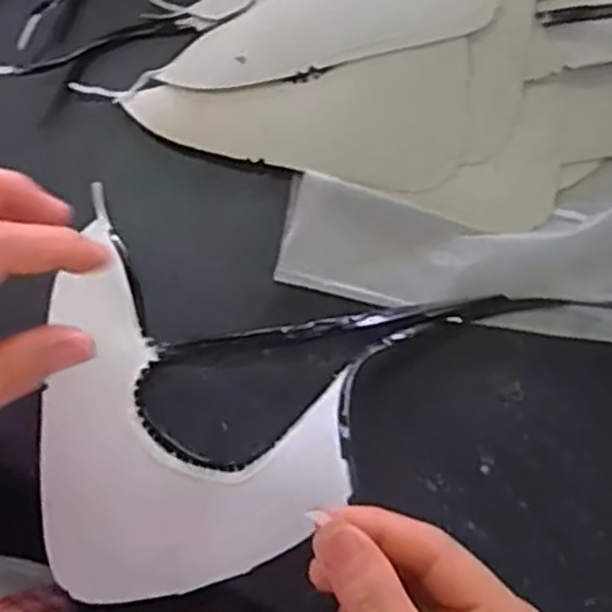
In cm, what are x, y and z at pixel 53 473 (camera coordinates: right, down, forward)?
(-11.8, 7.8, 36.3)

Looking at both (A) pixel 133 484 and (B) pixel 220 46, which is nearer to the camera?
(A) pixel 133 484

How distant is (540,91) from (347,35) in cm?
10.2

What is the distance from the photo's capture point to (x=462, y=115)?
382 mm

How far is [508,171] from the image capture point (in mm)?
386

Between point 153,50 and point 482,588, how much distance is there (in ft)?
1.040

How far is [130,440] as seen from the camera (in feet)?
1.195

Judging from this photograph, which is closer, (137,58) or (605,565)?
(605,565)

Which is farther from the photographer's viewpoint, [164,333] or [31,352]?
[164,333]

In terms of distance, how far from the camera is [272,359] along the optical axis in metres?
0.369

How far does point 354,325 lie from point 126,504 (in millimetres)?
134

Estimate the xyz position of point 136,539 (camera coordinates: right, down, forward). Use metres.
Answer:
(-0.079, 0.109, 0.362)

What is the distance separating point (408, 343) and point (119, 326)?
0.140m

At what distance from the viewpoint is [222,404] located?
0.365 meters

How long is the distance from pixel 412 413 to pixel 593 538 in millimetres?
98

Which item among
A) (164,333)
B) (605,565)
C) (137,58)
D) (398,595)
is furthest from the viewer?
(137,58)

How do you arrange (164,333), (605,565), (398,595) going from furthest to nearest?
(164,333) > (605,565) > (398,595)

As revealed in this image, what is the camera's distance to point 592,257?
1.234 ft

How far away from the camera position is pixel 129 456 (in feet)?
1.189

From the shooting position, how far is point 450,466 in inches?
14.13

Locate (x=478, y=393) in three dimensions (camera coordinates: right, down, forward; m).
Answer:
(0.082, 0.041, 0.364)

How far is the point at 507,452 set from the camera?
36.0cm

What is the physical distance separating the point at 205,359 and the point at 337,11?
7.34 inches
